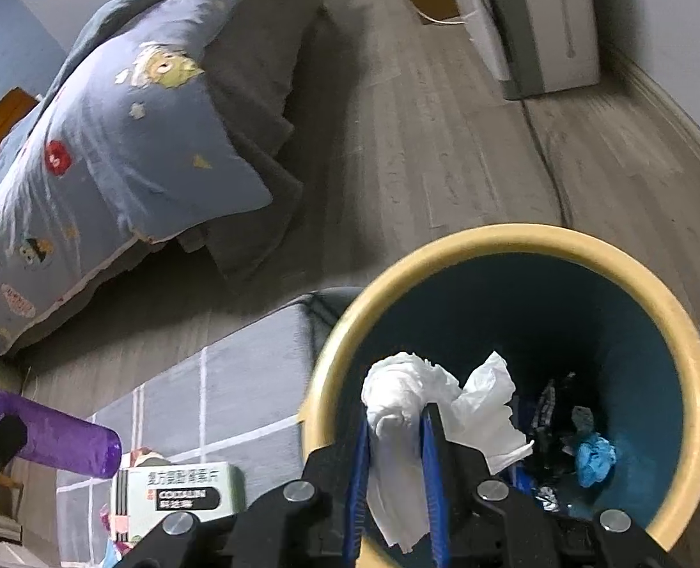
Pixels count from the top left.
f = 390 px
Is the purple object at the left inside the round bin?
No, the purple object is outside the bin.
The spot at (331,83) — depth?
1141mm.
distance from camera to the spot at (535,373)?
352mm.
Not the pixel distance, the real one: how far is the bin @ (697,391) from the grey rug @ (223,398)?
371mm.
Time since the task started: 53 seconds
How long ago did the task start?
53 seconds ago
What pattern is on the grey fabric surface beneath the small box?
It has pale lines crossing to form a check pattern.
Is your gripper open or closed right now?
It is closed on a crumpled white tissue.
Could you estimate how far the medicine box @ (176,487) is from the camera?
275mm.
